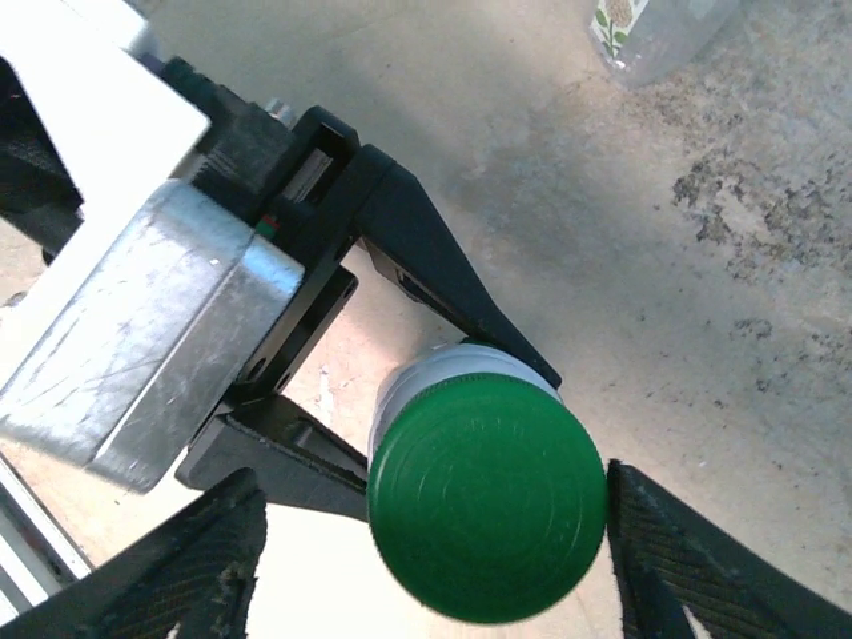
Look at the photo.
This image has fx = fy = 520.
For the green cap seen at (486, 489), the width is 3.9 centimetres.
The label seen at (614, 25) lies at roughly 27.8 centimetres from the camera.
